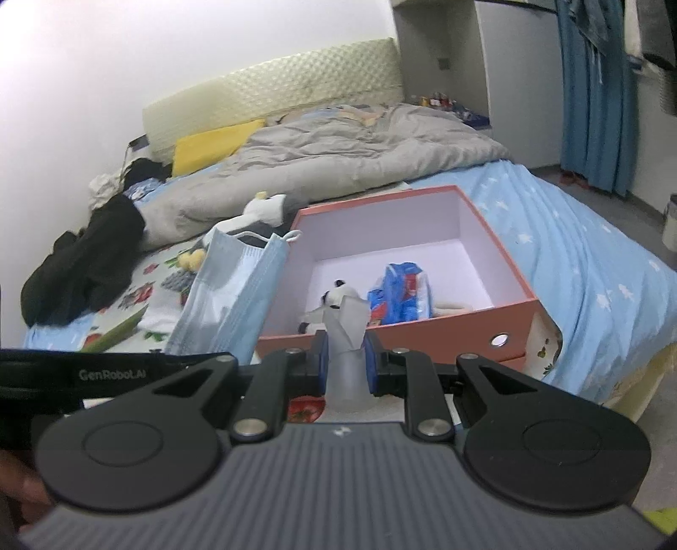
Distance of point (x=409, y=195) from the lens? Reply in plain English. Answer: Point (x=409, y=195) sits about 0.57 metres away.
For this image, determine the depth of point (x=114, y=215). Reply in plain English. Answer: Approximately 0.74 metres.
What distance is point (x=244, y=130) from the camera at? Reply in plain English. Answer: Estimated at 1.84 metres.
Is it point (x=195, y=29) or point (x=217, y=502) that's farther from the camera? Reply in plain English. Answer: point (x=195, y=29)
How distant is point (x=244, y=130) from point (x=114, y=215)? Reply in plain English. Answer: It comes to 1.32 metres.
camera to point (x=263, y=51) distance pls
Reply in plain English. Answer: Roughly 1.74 metres.
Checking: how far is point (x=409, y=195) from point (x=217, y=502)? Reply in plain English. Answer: Somewhere around 0.58 metres.
